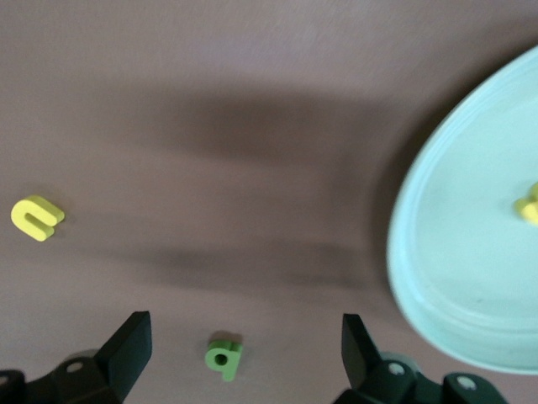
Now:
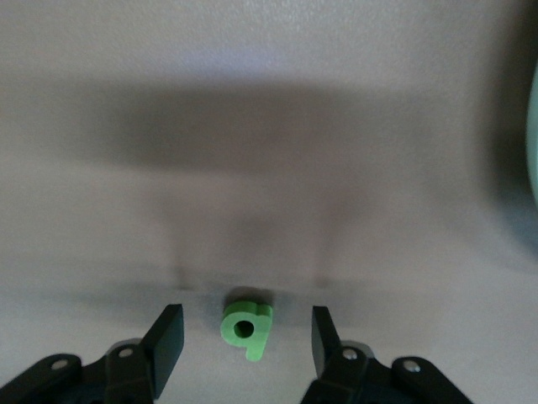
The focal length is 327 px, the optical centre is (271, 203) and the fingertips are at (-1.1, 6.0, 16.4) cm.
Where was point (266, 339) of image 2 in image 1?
[236, 367]
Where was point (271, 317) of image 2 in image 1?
[240, 353]
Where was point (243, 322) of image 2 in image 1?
[220, 355]
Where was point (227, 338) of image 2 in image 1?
[209, 364]
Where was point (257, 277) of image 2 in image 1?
[232, 325]
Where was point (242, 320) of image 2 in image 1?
[220, 353]
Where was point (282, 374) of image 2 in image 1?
[249, 390]
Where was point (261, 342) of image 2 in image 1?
[232, 369]
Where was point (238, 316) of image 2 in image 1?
[217, 350]
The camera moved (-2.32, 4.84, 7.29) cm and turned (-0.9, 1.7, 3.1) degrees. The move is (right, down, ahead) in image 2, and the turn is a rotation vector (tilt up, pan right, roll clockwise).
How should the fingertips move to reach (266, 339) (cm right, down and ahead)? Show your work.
Same point in image 1: (236, 367)
Lens distortion: small
Corrected for the turn = (236, 367) rotated by (0.9, -1.7, -3.1) degrees = (235, 363)
Shift in x = 235 − 266 = -31 px
Pixels from centre = 235 − 271 = -36 px
Depth = (focal length × move right − pixels from centre × move ahead) / shift = (327 × (-2.32) − (-36) × 7.29) / (-31) = (-758.64 − (-262.44)) / (-31) = -496.2 / (-31) = 16.0 cm
Right of the camera = (x − centre x) × depth / focal length = (266 − 271) × 16.0 / 327 = -0.2 cm
Down from the camera = (y − centre y) × depth / focal length = (339 − 203) × 16.0 / 327 = 6.7 cm
From the fingertips = (right, down, depth) − fingertips = (-0.2, 6.7, 16.0) − (-1.1, 6.0, 16.4) = (0.9, 0.7, -0.4) cm
Between the fingers? yes
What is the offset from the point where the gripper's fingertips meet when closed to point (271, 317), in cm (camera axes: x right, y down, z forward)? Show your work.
Same point in image 1: (240, 353)
Lens distortion: small
Corrected for the turn = (240, 353) rotated by (0.9, -1.7, -3.1) degrees = (238, 349)
Shift in x = 238 − 271 = -33 px
Pixels from centre = 238 − 271 = -33 px
Depth = (focal length × move right − pixels from centre × move ahead) / shift = (327 × (-2.32) − (-33) × 7.29) / (-33) = (-758.64 − (-240.57)) / (-33) = -518.07 / (-33) = 15.7 cm
Right of the camera = (x − centre x) × depth / focal length = (271 − 271) × 15.7 / 327 = 0.0 cm
Down from the camera = (y − centre y) × depth / focal length = (317 − 203) × 15.7 / 327 = 5.5 cm
From the fingertips = (right, down, depth) − fingertips = (0.0, 5.5, 15.7) − (-1.1, 6.0, 16.4) = (1.1, -0.5, -0.7) cm
Between the fingers? yes
